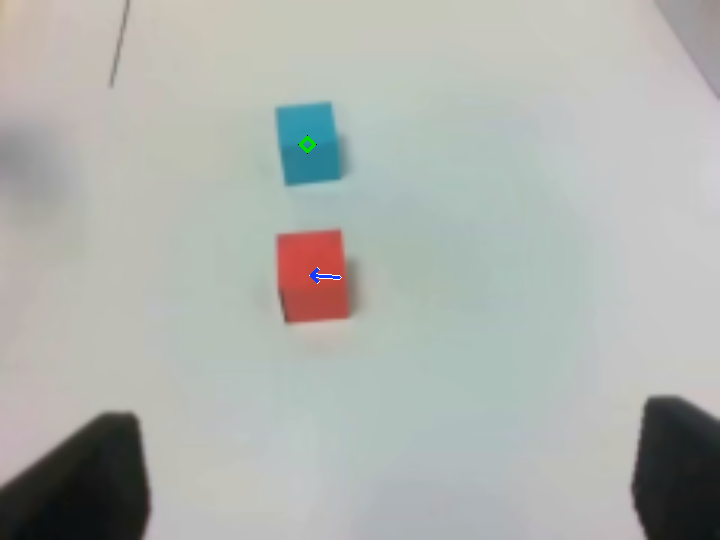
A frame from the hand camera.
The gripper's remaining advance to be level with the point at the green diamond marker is 0.359m.
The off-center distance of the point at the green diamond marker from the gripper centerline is 0.037m to the left.
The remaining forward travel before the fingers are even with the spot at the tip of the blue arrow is 0.260m.
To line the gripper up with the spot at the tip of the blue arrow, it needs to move 0.030m to the left.
